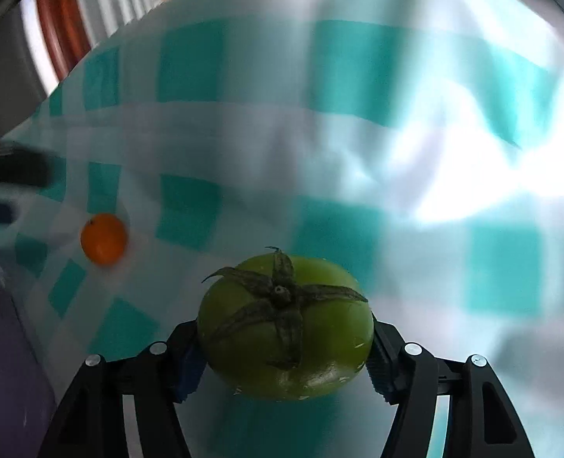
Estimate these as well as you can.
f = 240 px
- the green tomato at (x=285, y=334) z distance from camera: 6.7 cm
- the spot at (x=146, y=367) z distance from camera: 5.8 cm
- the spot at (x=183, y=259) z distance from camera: 15.7 cm
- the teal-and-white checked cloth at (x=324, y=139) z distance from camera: 14.0 cm
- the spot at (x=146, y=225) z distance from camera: 18.5 cm
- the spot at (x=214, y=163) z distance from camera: 16.3 cm
